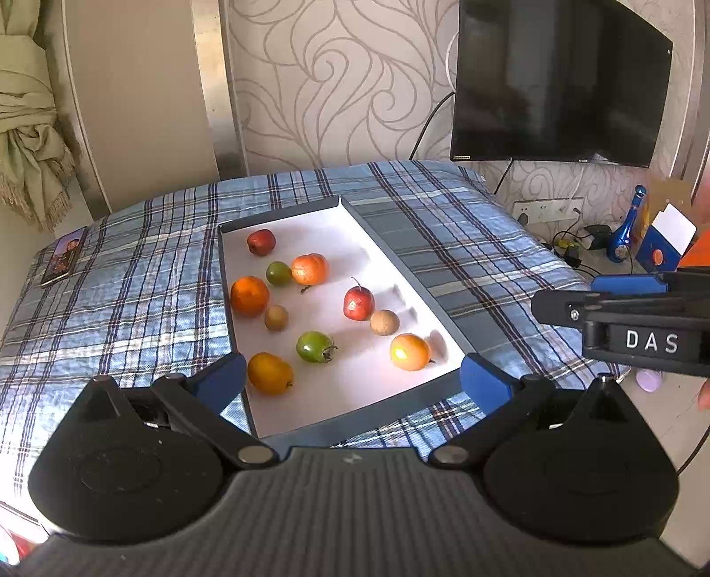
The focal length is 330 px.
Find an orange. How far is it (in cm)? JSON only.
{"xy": [250, 293], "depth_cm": 31.2}
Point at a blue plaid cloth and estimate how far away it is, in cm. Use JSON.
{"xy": [139, 311], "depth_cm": 34.5}
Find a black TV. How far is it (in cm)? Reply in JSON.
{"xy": [568, 81], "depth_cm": 59.5}
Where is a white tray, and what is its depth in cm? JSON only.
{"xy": [360, 377], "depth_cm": 27.3}
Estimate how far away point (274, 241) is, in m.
0.41
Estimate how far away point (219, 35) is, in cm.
43.9
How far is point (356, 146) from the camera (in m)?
0.71
